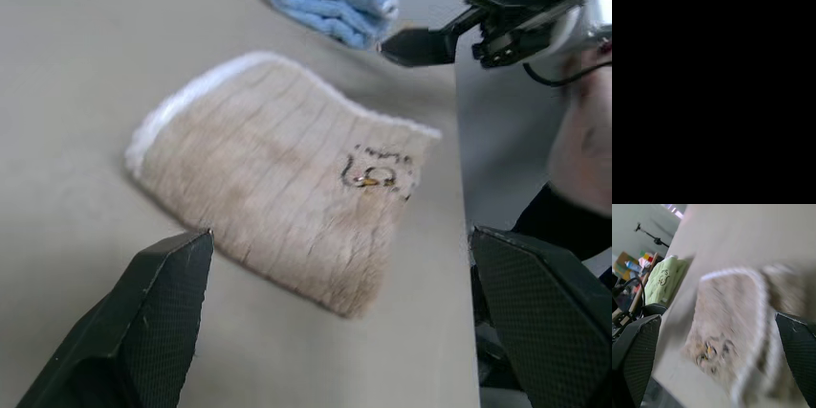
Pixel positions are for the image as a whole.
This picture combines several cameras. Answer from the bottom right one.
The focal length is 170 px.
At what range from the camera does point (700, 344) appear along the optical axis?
0.732 ft

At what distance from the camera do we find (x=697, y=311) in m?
0.258

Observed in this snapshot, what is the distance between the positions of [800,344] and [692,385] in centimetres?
19.9

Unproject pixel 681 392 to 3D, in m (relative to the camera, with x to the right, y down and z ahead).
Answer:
(-0.050, 0.132, 0.252)

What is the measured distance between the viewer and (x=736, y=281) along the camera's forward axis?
7.80 inches

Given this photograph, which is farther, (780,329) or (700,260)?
(700,260)

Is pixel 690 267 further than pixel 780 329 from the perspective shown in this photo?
Yes

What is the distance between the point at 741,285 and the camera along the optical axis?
0.623 feet

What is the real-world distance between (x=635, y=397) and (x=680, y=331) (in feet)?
0.877

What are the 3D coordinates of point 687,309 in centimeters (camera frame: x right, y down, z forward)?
(-5.4, 0.7, 34.1)

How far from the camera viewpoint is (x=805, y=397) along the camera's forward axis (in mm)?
74

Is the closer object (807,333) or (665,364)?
(807,333)

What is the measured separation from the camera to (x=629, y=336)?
2.59 inches

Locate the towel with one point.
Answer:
[735,318]

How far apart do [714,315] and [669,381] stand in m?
0.163

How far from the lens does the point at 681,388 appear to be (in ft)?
0.837

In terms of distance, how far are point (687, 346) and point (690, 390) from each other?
0.203 feet

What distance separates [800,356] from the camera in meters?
0.077
